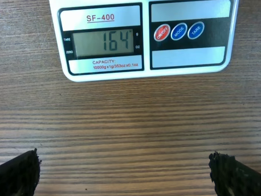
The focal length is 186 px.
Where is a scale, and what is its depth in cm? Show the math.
Position in the image: (146, 57)
Edge pixels: (56, 38), (233, 38)
Apparent size = 233 - 56 = 177 px
Physical size ≈ 15.2 cm
Distance from the camera = focal length × physical size / apparent size = 186 × 15.2 / 177 = 16.0 cm
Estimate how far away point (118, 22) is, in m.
0.151
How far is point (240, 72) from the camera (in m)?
0.185
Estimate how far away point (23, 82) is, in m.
0.185
